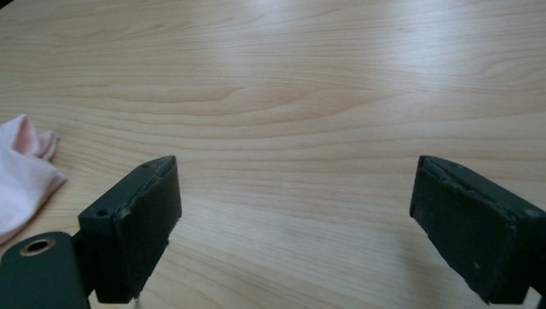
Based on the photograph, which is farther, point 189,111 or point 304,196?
point 189,111

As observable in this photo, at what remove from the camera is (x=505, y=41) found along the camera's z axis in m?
0.158

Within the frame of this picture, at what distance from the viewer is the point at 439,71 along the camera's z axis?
0.159 metres

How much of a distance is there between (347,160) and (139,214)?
102 mm

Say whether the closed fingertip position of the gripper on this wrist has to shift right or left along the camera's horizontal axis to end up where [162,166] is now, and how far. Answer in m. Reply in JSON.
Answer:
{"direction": "left", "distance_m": 0.043}

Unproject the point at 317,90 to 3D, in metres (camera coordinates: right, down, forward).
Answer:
(0.029, -0.041, 0.176)

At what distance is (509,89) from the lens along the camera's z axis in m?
0.140

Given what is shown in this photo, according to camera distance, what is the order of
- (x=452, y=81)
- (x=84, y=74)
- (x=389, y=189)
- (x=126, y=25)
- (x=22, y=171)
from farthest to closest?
(x=126, y=25) → (x=84, y=74) → (x=22, y=171) → (x=452, y=81) → (x=389, y=189)

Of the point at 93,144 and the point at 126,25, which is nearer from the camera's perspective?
the point at 93,144

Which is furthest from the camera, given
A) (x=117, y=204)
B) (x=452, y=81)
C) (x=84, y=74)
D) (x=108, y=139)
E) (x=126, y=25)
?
(x=126, y=25)

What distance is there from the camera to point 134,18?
1.077ft

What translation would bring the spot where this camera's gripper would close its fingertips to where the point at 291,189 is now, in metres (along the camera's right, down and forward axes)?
(0.001, 0.009, 0.027)

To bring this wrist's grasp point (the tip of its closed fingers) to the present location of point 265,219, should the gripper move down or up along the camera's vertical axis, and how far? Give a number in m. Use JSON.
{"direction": "down", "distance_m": 0.023}

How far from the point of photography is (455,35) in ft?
0.563

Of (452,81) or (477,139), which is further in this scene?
(452,81)

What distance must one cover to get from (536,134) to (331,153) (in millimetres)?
90

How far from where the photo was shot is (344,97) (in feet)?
0.547

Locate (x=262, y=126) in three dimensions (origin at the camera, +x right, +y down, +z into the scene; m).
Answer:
(-0.006, -0.017, 0.170)

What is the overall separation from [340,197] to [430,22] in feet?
0.464

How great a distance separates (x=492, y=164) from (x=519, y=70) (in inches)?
2.47

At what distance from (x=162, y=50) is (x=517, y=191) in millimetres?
275

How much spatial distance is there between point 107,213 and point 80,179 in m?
0.152

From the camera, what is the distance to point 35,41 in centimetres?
37.1

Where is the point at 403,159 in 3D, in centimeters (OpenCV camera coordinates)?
(6.3, 0.2, 13.4)

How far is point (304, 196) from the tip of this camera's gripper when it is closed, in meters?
0.027

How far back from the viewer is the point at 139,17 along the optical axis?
0.326 meters

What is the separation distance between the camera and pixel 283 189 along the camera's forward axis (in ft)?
0.461
